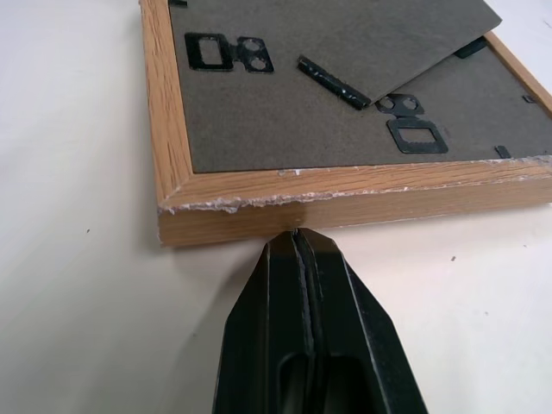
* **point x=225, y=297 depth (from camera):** 0.098 meters
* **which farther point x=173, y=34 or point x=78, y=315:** point x=173, y=34
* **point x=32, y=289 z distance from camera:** 0.090 meters
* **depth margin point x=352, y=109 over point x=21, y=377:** 0.035 meters
